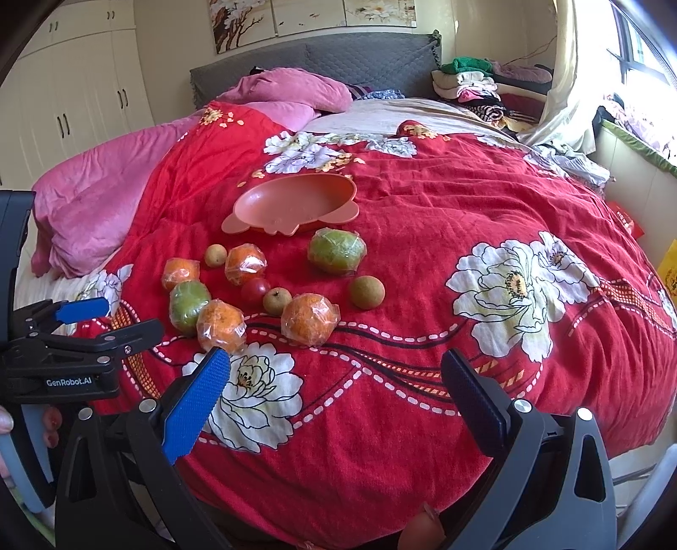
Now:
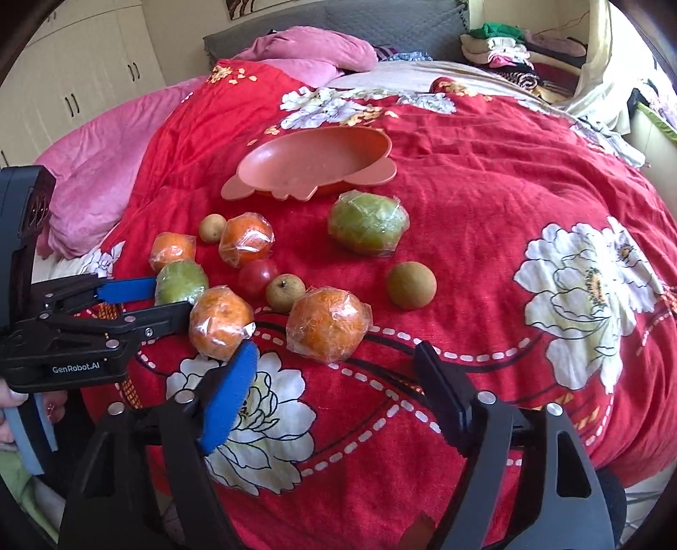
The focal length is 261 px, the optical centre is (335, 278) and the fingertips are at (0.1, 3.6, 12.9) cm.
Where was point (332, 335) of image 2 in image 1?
[312, 323]
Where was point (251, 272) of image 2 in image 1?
[251, 287]
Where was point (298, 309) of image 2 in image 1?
[288, 309]
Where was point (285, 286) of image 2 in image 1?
[278, 295]
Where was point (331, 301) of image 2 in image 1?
[311, 301]
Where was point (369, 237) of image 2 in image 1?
[337, 261]
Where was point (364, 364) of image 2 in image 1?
[335, 345]
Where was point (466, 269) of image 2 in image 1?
[408, 280]
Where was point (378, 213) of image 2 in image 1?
[343, 243]
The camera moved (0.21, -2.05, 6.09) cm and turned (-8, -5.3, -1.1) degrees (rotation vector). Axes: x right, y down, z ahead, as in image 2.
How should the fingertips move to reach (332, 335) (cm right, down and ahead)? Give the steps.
Same point in image 1: (312, 323)
Lens distortion: small
Corrected for the turn = (312, 323) rotated by (8, 5.3, 1.1) degrees = (336, 286)
Shift in y = 286 - 335 = -49 px
Pixels from centre = 286 - 278 = 8 px
Depth = (focal length * move down - pixels from centre * move ahead) / shift = (261 * (-2.05) - 8 * 6.09) / (-49) = (-535.05 - 48.72) / (-49) = -583.77 / (-49) = 11.9 cm
Right of the camera = (x - centre x) * depth / focal length = (332 - 335) * 11.9 / 261 = -0.1 cm
Down from the camera = (y - centre y) * depth / focal length = (335 - 278) * 11.9 / 261 = 2.6 cm
From the fingertips = (right, down, depth) - fingertips = (-0.1, 2.6, 11.9) - (0.1, 3.6, 12.9) = (-0.2, -1.0, -1.0) cm
Between the fingers? maybe
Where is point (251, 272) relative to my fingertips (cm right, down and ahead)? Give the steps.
Same point in image 1: (251, 287)
Lens distortion: small
Corrected for the turn = (251, 287) rotated by (8, 5.3, 1.1) degrees = (277, 249)
Shift in x = 277 - 251 = 26 px
Pixels from centre = 277 - 335 = -58 px
Depth = (focal length * move right - pixels from centre * move ahead) / shift = (261 * 0.21 - (-58) * 6.09) / 26 = (54.81 - (-353.22)) / 26 = 408.03 / 26 = 15.7 cm
Right of the camera ~ -5.2 cm
Down from the camera ~ -0.4 cm
From the fingertips = (right, down, depth) - fingertips = (-5.2, -0.4, 15.7) - (0.1, 3.6, 12.9) = (-5.3, -4.0, 2.8) cm
Between the fingers? no
